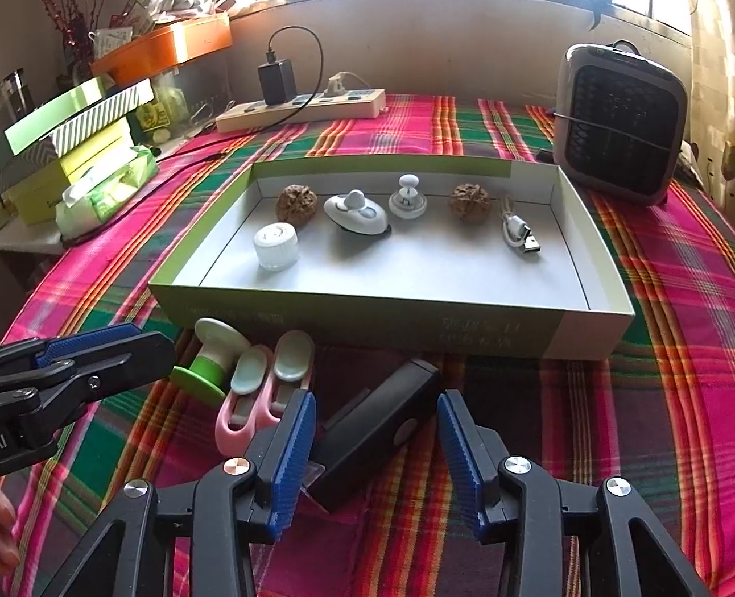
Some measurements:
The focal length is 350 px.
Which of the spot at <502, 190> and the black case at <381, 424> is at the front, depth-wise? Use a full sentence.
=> Between the spot at <502, 190> and the black case at <381, 424>, the one that comes first in depth is the black case at <381, 424>.
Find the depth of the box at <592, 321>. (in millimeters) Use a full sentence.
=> The box at <592, 321> appears at a camera distance of 125 millimeters.
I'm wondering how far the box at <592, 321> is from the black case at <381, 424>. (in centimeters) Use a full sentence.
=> The estimated distance from the box at <592, 321> to the black case at <381, 424> is 9.7 centimeters.
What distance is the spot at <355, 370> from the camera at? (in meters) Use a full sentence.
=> From the viewpoint of this photo, the spot at <355, 370> is 0.159 meters away.
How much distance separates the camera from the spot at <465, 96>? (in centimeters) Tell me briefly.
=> The spot at <465, 96> sits 52.4 centimeters from the camera.
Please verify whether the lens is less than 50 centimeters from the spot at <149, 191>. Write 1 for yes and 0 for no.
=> 1
